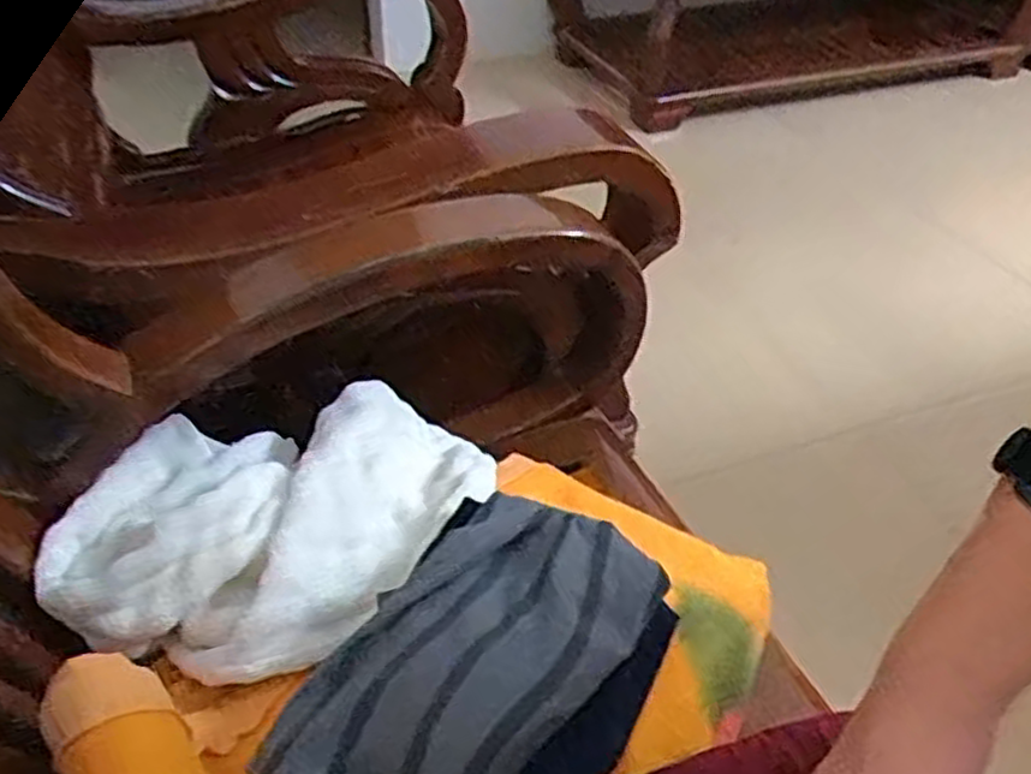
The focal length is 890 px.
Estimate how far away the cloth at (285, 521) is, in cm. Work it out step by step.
Endpoints: (104, 650), (378, 379)
Actual span ≈ 31.5 cm
Span in pixels = √((378 - 104)² + (650 - 379)²) = 385 px
Depth = focal length × actual span / span in pixels = 890 × 31.5 / 385 = 72.8 cm
